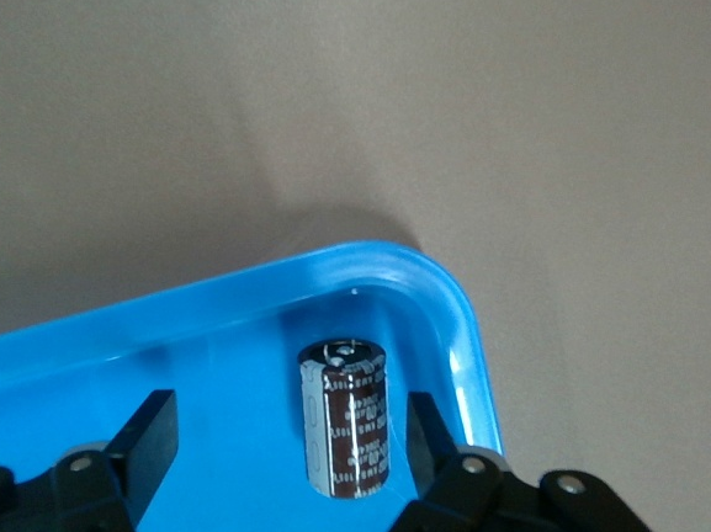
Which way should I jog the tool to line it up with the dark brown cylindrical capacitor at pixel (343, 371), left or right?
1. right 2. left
1
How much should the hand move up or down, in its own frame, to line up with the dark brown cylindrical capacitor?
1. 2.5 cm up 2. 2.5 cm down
1
